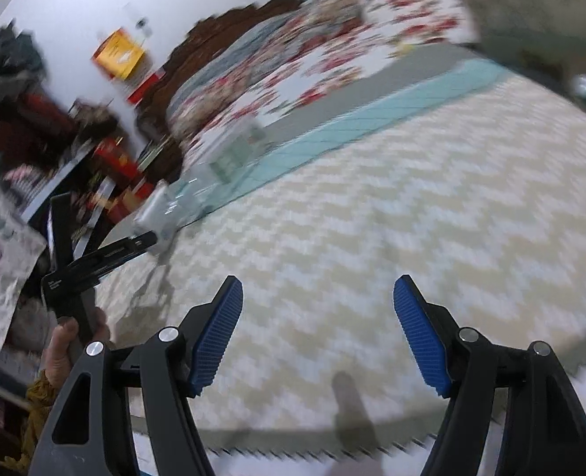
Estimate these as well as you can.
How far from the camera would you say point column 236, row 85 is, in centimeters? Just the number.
125.4

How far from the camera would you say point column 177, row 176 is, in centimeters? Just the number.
184.1

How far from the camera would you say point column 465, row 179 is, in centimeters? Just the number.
18.0

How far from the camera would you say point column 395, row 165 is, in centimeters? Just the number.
23.3

